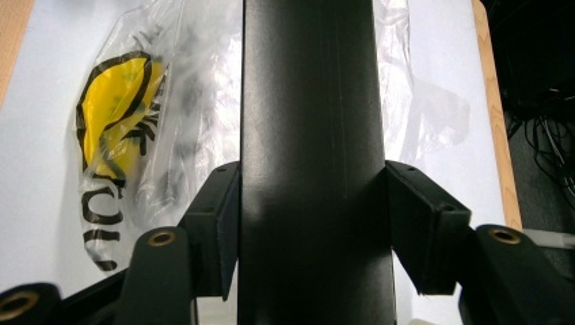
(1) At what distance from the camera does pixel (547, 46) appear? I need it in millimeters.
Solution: 1199 millimeters
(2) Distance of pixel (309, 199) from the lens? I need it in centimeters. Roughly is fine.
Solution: 9 centimeters
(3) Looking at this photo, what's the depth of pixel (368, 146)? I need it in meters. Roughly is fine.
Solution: 0.09 meters
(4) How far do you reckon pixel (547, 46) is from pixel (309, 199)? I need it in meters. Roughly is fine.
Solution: 1.61 meters
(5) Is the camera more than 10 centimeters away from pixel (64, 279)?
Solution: yep
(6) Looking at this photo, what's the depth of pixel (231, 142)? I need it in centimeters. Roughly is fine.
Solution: 26 centimeters
